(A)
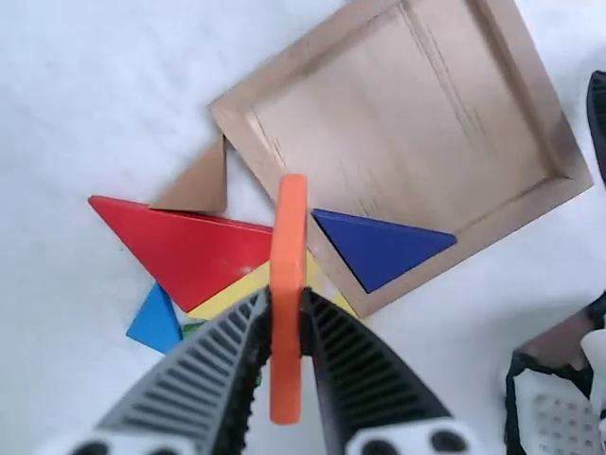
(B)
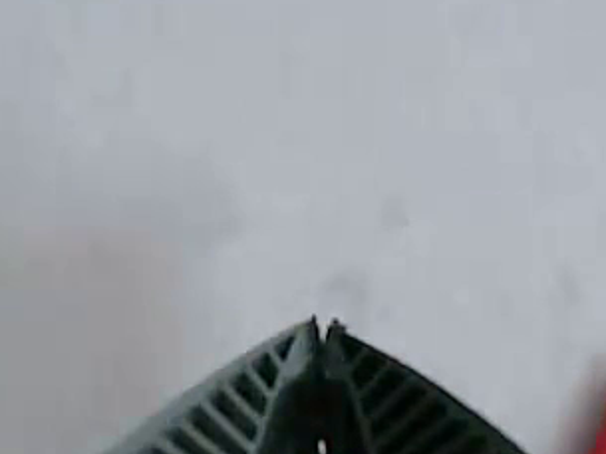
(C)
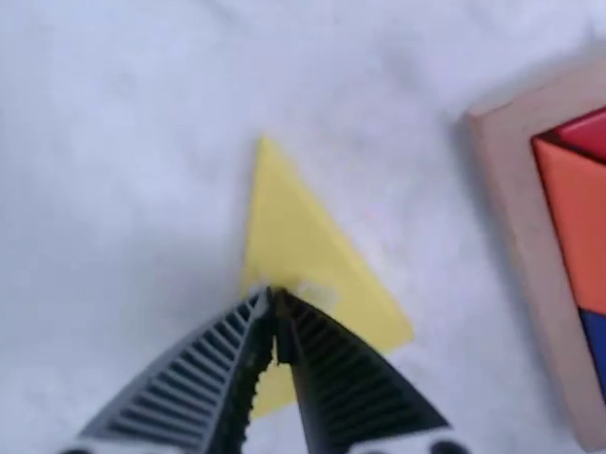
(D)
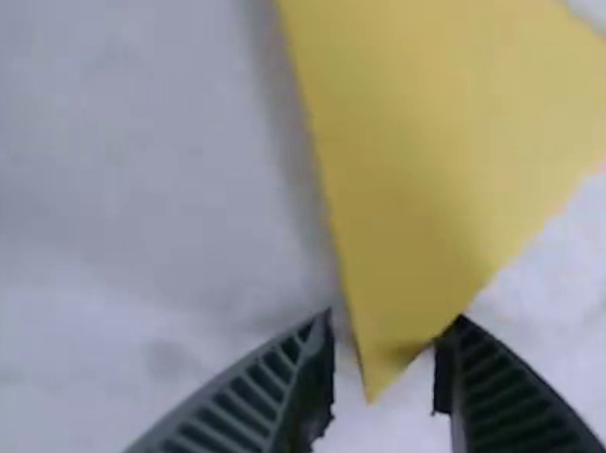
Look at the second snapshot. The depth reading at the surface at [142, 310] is 7 inches.
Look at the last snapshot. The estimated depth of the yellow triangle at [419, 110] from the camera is 4 inches.
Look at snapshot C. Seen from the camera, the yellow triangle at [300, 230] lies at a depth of 5 inches.
